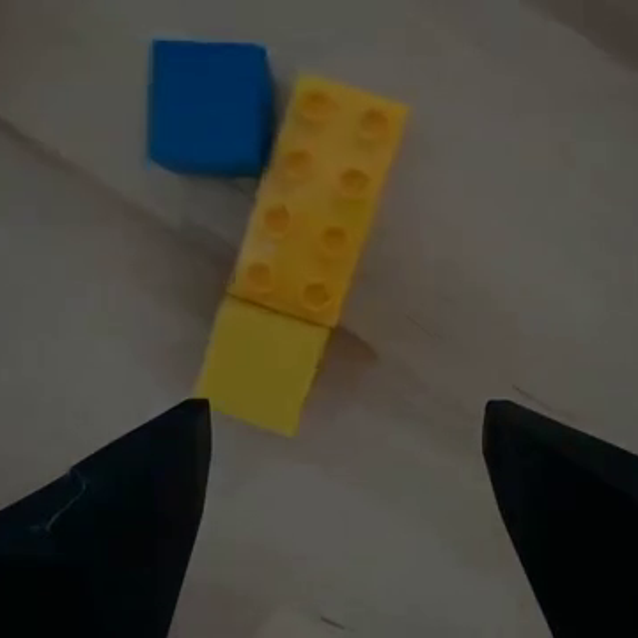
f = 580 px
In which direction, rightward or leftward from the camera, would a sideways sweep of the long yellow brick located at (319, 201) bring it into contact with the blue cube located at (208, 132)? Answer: leftward
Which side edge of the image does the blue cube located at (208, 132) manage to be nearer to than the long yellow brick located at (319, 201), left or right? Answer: left
